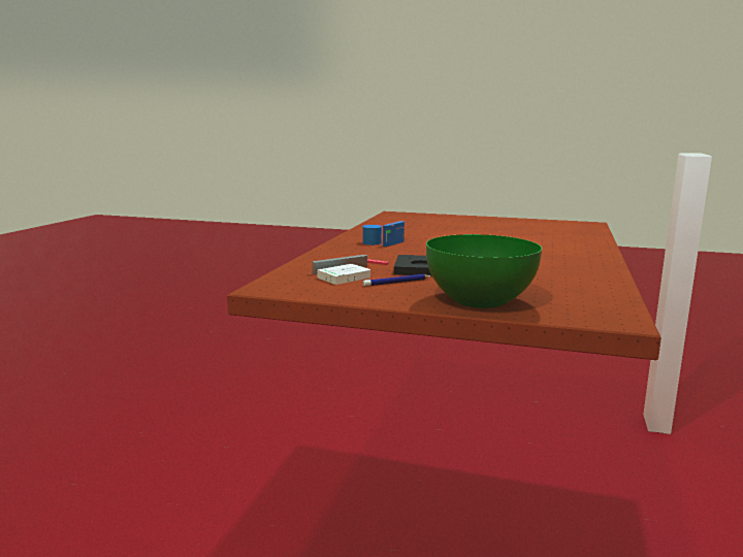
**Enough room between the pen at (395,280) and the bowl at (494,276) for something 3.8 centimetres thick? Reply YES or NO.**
YES

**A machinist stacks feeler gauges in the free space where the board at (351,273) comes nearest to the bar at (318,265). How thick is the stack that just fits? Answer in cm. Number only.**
1.2

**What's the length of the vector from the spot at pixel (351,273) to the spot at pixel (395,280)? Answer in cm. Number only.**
6.6

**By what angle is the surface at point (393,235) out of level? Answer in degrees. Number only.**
90

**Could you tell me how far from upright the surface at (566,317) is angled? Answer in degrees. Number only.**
90

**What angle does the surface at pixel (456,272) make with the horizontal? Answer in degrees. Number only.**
79

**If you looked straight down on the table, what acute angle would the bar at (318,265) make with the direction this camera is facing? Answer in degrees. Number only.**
57

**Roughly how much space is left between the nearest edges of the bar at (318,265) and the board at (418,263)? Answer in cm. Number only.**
4.6

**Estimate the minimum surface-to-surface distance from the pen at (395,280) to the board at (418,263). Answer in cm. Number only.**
1.7

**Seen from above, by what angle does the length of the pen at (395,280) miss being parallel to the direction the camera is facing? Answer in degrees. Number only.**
66

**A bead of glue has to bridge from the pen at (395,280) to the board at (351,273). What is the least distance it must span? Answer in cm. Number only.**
2.8

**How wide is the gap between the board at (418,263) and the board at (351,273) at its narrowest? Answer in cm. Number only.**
4.0

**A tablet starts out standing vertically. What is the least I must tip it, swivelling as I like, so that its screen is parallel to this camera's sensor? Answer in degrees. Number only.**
15

